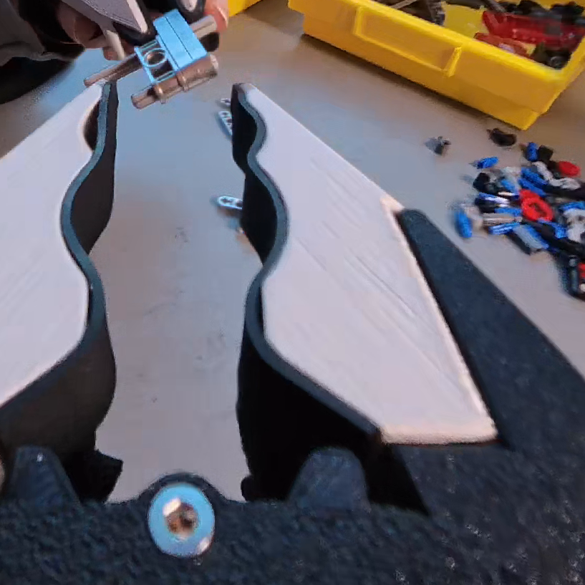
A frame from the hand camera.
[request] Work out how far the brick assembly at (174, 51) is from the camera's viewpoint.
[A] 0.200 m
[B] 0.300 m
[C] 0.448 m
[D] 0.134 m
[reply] D
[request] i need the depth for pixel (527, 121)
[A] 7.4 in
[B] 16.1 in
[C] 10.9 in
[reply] B
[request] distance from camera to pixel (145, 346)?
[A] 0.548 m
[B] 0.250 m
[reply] B
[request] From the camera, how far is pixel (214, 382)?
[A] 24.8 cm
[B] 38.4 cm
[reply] A
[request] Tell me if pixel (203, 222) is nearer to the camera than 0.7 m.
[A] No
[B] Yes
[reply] B
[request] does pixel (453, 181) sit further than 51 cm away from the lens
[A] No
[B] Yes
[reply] A
